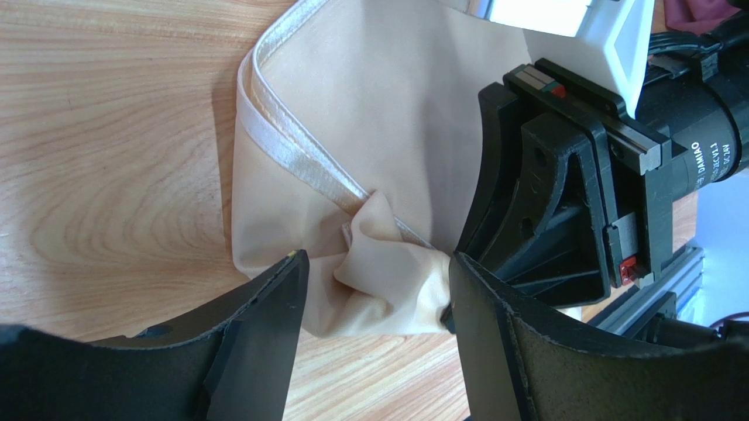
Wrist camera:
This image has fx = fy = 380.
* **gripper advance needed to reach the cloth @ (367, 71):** 9 centimeters.
